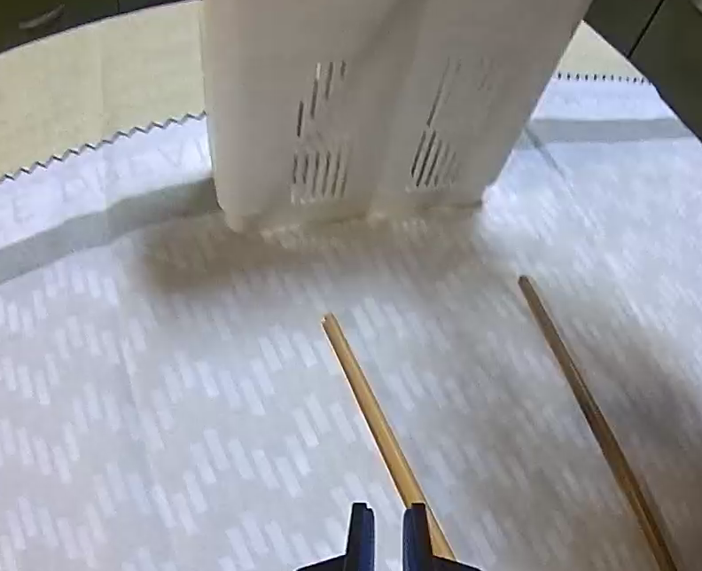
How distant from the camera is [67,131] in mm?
284

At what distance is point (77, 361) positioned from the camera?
0.687 feet

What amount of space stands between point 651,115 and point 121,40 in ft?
1.31

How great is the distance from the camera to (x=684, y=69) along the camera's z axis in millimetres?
700

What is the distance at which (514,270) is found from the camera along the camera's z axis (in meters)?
0.26

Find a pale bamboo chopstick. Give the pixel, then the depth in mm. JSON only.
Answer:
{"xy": [373, 418], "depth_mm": 212}

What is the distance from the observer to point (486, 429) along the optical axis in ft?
0.71

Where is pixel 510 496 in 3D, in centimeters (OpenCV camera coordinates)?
(6.4, 8.3, 20.0)

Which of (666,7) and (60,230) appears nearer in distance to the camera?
(60,230)

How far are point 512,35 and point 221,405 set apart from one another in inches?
7.09

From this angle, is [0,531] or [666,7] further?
[666,7]

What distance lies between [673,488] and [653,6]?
31.36 inches

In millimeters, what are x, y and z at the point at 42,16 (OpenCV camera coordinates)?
(-903, -841, 1291)

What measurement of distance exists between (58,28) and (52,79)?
4.671 ft

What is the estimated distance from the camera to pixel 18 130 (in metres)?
0.28

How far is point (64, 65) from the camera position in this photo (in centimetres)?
32.2

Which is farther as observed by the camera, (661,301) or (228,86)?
(661,301)

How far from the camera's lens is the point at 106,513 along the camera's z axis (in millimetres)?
177
